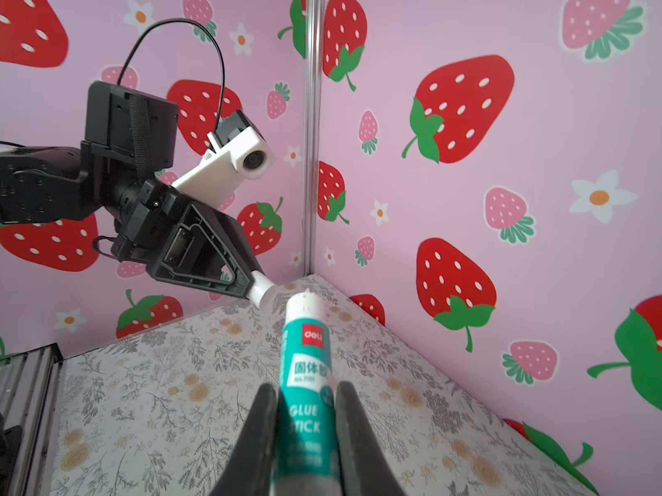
[request] From this vantage point, how far off is pixel x=618, y=233?
a) 76.0 centimeters b) 40.7 centimeters c) 21.8 centimeters
[reply] b
[request] Figure out whether pixel x=20, y=113 or pixel x=324, y=361 is nearer the camera.
a) pixel x=324, y=361 b) pixel x=20, y=113
[reply] a
[request] Okay, how far behind pixel x=578, y=352 does pixel x=348, y=342 sit?
a) 25.3 centimeters b) 16.8 centimeters
[reply] a
[request] Say how far pixel x=504, y=40 is from pixel x=20, y=113.
a) 85.6 centimeters b) 405.7 centimeters c) 883.0 centimeters d) 186.4 centimeters
[reply] a
[request] distance camera pixel x=461, y=408
a) 59.0 centimeters b) 85.0 centimeters
[reply] a
[request] Estimate, in the real 3D scene, the distance from pixel x=324, y=361 to pixel x=618, y=233.
a) 22.4 centimeters b) 108.1 centimeters c) 49.2 centimeters
[reply] c
[request] Let me know whether pixel x=504, y=40 is farther from the camera than 20 centimeters.
a) No b) Yes
[reply] b
